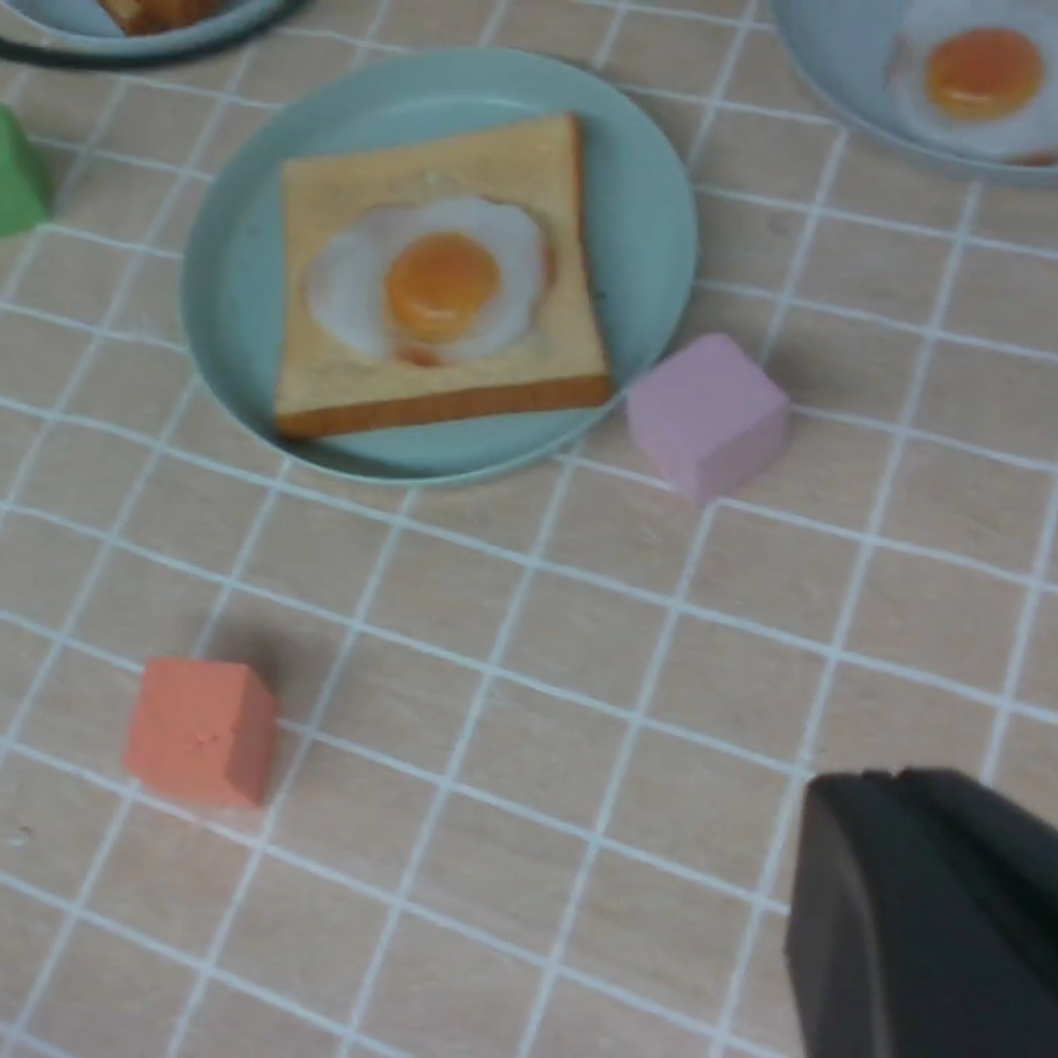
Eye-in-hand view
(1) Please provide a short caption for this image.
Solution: Egg on toast beside coloured blocks
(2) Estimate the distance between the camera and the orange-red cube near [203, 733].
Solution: 0.41 meters
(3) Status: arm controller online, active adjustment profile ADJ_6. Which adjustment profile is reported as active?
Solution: ADJ_6
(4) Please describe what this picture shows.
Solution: The picture shows a tiled-pattern surface viewed from above, holding plates of food, including a fried egg on a slice of bread, along with several coloured blocks and a dark object at the lower right edge.
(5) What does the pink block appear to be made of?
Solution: It appears to be made of foam or a similar matte material.
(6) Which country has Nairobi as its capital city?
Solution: Nairobi is the capital city of Kenya.
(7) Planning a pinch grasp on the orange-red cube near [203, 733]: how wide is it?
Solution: 0.05 meters
